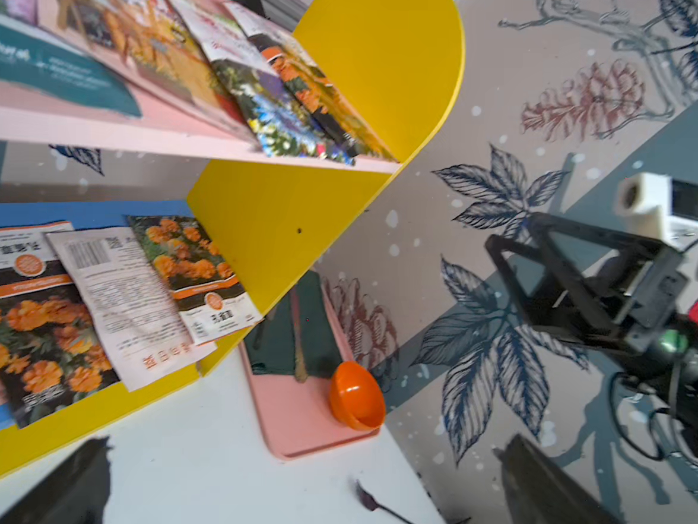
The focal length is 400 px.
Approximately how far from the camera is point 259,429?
1.978 ft

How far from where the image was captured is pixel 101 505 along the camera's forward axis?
0.299 ft

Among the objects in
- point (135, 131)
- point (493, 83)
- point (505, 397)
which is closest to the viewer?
point (135, 131)

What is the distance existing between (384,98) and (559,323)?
246mm

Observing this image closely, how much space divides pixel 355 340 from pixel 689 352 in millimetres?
673

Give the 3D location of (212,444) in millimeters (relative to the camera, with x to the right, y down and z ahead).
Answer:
(-184, 224, 536)

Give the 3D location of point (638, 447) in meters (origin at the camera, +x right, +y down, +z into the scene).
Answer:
(0.437, 0.261, 0.690)

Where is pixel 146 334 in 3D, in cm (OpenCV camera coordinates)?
(-20.3, 6.7, 38.5)

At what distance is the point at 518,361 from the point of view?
76.3 cm

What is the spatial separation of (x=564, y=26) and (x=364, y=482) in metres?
0.77

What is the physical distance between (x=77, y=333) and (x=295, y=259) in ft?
0.77

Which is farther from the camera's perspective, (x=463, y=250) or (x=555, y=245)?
(x=463, y=250)

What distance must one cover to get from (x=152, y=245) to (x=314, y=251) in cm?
19.4

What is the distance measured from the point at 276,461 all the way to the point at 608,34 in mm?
785

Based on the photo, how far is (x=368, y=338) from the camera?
91.6 cm

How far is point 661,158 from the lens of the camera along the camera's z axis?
631 millimetres

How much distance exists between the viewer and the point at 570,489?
0.275 feet

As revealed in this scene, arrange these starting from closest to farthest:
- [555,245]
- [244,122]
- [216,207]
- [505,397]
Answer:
1. [244,122]
2. [555,245]
3. [216,207]
4. [505,397]

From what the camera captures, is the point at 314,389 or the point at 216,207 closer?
the point at 216,207

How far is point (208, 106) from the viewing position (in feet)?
0.64

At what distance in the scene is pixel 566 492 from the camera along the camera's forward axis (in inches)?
3.28

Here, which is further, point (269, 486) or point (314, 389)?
point (314, 389)

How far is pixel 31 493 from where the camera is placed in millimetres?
73
